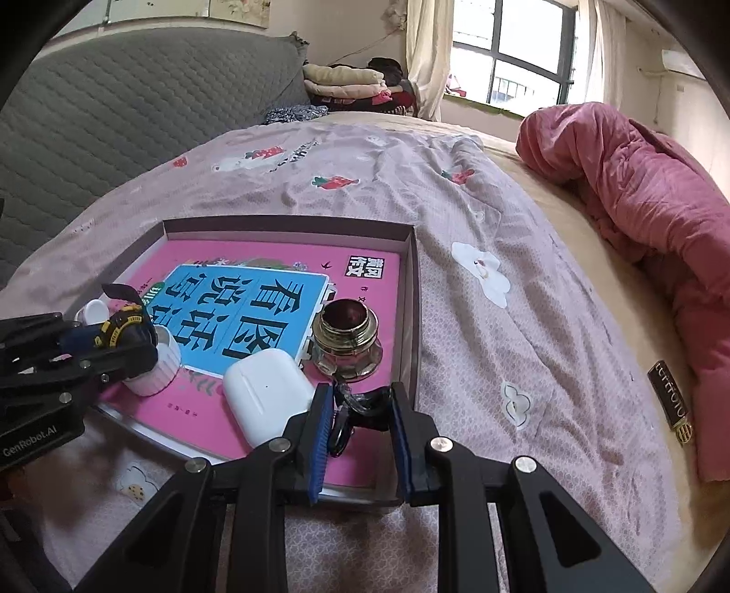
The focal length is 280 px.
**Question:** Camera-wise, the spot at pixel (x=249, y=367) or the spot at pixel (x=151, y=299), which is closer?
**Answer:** the spot at pixel (x=249, y=367)

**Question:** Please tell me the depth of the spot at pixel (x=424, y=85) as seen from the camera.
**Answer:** 1663 millimeters

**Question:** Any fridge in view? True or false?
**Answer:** false

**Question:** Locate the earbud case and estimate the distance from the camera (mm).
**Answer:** (x=267, y=392), 129 millimeters

